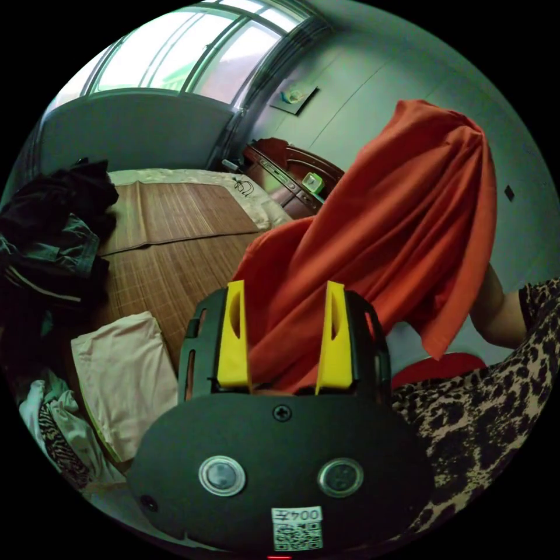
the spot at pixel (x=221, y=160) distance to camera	228.7 cm.
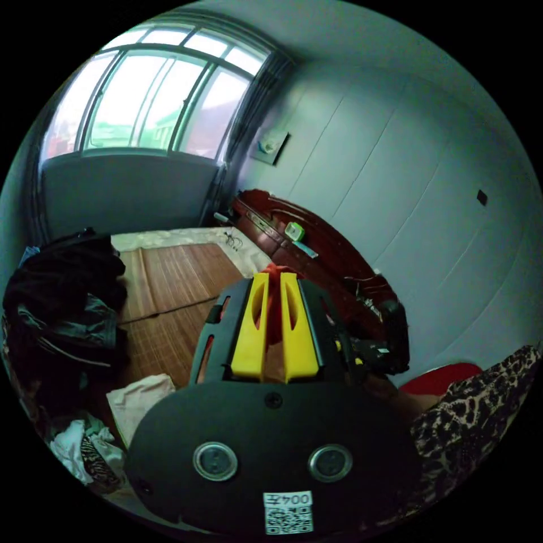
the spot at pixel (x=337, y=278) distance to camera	184.6 cm.
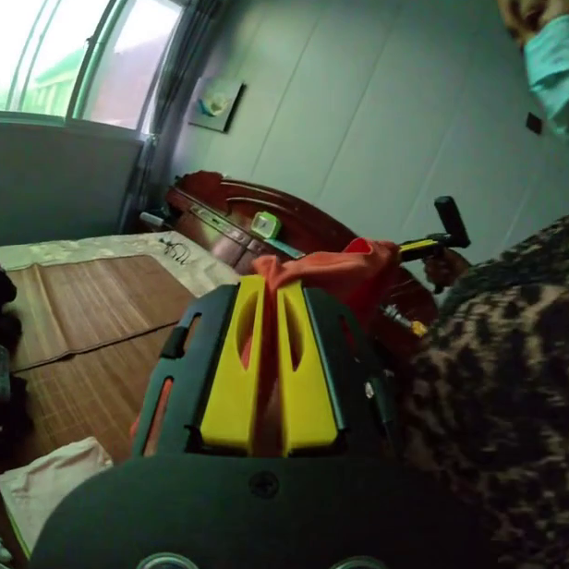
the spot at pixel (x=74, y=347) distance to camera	97.8 cm.
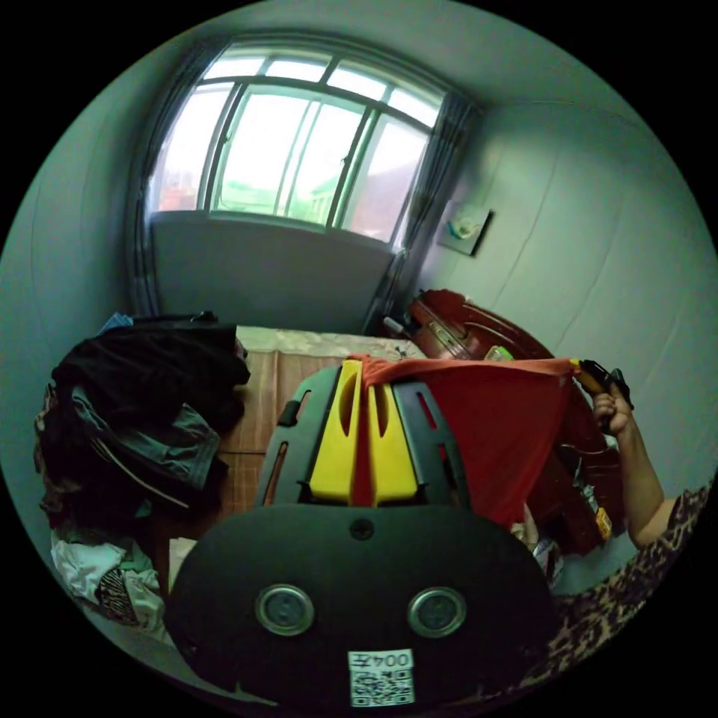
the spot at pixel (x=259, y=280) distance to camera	219.7 cm.
